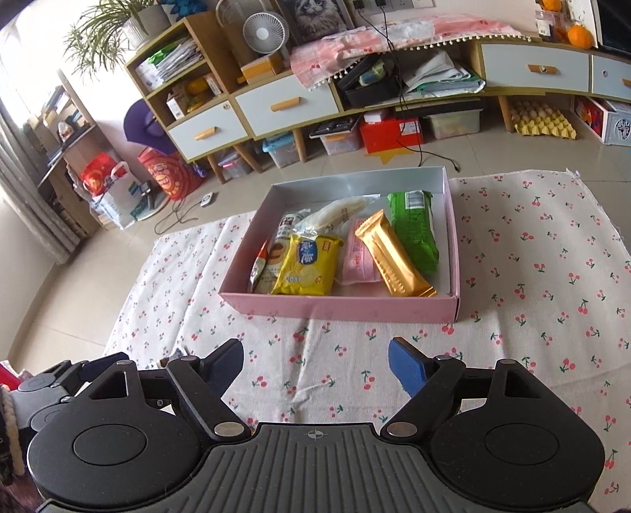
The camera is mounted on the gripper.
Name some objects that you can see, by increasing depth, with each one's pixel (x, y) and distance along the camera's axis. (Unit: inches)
1. pink cardboard box: [364, 302]; 10.0 in
2. gold wrapped snack bar: [402, 279]; 10.4 in
3. green snack package: [411, 219]; 11.3 in
4. pink snack package: [359, 266]; 11.7 in
5. yellow snack package: [308, 267]; 11.7 in
6. clear plastic snack package: [323, 221]; 12.9 in
7. clear plastic snack package: [279, 247]; 13.6 in
8. white electric fan: [266, 32]; 31.8 in
9. yellow egg tray: [534, 118]; 31.8 in
10. red box: [391, 133]; 38.1 in

